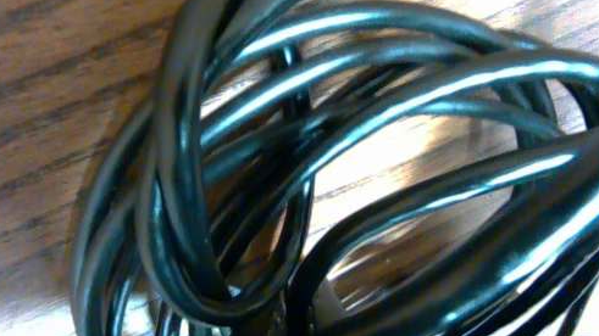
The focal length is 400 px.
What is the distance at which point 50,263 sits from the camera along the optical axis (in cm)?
6.7

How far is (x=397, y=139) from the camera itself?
0.296ft

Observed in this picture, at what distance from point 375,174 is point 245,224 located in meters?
0.04

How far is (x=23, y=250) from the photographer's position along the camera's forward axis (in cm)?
6.4

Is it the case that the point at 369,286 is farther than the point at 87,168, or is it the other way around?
the point at 369,286

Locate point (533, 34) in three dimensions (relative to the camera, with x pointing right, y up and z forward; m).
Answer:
(0.056, 0.032, 0.092)

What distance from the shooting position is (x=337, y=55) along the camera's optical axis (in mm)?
64

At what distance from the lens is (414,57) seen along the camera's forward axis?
6.9 centimetres

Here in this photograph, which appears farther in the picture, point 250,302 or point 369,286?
point 369,286

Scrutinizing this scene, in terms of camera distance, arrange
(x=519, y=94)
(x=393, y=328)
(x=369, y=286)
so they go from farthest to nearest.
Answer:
(x=369, y=286) → (x=519, y=94) → (x=393, y=328)

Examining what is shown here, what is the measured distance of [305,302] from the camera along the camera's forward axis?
0.07 meters

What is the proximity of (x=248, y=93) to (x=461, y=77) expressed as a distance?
0.116 feet

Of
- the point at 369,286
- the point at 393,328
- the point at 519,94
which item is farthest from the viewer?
the point at 369,286

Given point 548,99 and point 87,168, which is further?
point 548,99

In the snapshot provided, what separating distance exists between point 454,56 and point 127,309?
7.8 centimetres

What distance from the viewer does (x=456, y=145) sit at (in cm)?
10.2

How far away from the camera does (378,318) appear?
5.9cm

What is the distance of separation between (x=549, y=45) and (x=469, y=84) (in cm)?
4.8

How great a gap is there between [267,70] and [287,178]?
1.9 cm

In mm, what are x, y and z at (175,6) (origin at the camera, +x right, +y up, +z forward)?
(-18, 23, 55)

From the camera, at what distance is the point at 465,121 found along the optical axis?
9.8 centimetres

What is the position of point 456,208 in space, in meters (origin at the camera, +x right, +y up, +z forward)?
(0.046, -0.012, 0.117)
